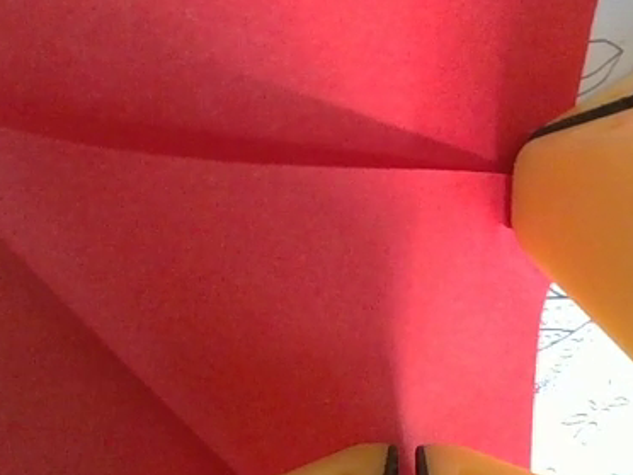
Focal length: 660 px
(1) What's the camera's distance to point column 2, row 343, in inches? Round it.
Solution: It's 3 inches away.
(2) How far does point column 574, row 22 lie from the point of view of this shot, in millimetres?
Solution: Roughly 94 millimetres.
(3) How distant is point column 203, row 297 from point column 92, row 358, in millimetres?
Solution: Just about 13 millimetres.
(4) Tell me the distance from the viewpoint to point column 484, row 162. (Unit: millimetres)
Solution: Looks like 93 millimetres.
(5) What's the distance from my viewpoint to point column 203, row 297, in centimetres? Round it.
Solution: 8 centimetres, roughly.
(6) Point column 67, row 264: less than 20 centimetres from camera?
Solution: yes
